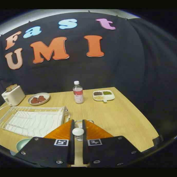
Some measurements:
| the white spoon at <77, 131> / the spot at <3, 101> distance | 1.168m. |
| the white spoon at <77, 131> z-depth | 0.095m. |
| the counter at <120, 117> camera depth | 0.440m. |
| the spot at <100, 42> depth estimate | 0.662m. |
| the spot at <39, 82> to the counter at <120, 117> dist | 0.784m. |
| the spot at <43, 102>-the spot at <39, 82> closer to camera | The spot at <43, 102>. |
| straight-line distance the spot at <100, 42> to the spot at <43, 102> | 0.756m. |
| the spot at <3, 98> camera distance | 0.431m. |
